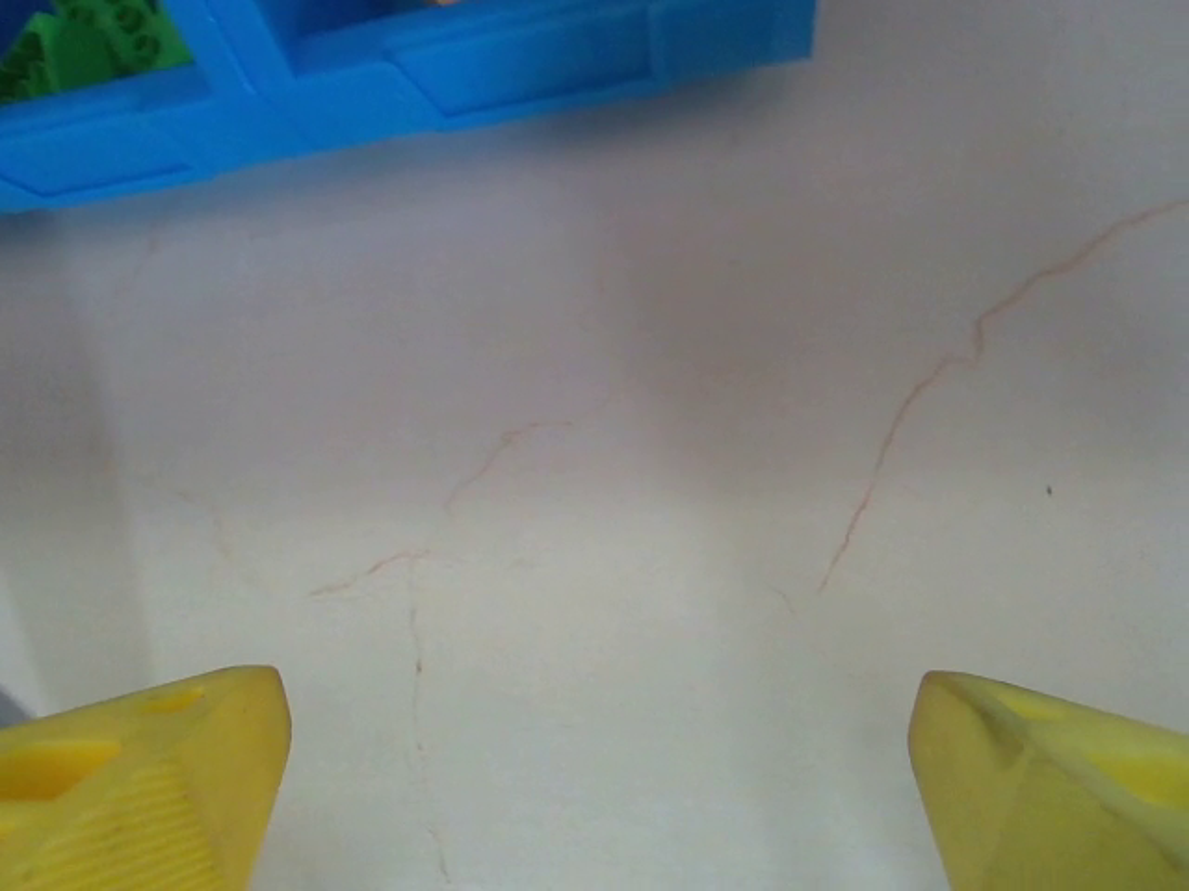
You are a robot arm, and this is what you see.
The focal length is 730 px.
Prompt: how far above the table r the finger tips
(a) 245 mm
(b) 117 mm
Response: b

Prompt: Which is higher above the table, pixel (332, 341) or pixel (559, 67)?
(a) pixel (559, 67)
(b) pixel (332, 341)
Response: a

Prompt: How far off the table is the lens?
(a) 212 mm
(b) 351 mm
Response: a

